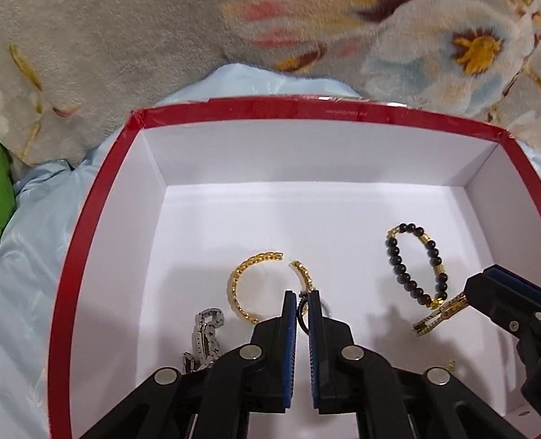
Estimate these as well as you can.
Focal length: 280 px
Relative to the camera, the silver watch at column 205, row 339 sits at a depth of 17 centimeters.
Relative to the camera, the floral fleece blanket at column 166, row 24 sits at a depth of 18 centimeters.
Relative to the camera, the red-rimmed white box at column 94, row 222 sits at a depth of 14 centimeters.
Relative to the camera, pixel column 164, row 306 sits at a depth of 19 centimeters.
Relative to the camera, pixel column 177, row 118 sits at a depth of 19 centimeters.
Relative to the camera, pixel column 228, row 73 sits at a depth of 23 centimeters.
